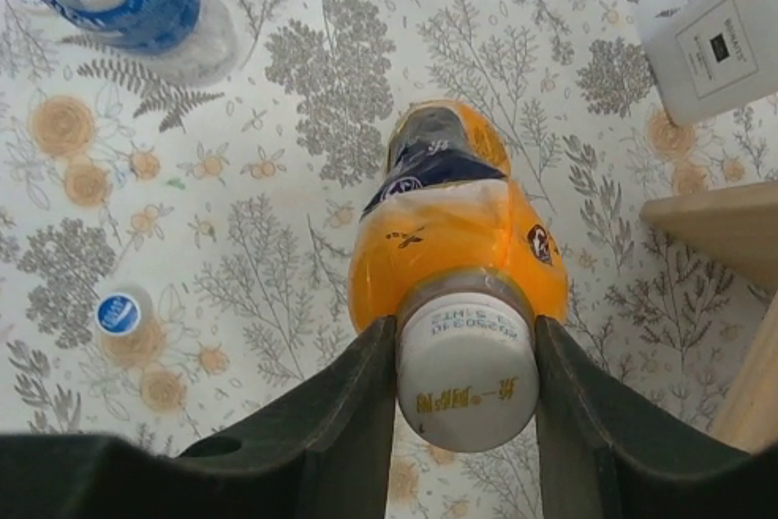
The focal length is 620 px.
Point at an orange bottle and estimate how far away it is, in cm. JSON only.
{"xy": [457, 258], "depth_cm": 15.3}
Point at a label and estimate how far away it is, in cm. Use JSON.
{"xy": [713, 41], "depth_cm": 38.1}
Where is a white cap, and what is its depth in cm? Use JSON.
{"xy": [467, 361], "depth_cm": 12.7}
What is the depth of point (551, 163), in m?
0.46
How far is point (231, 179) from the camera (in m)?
0.42
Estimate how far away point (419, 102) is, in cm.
44.2
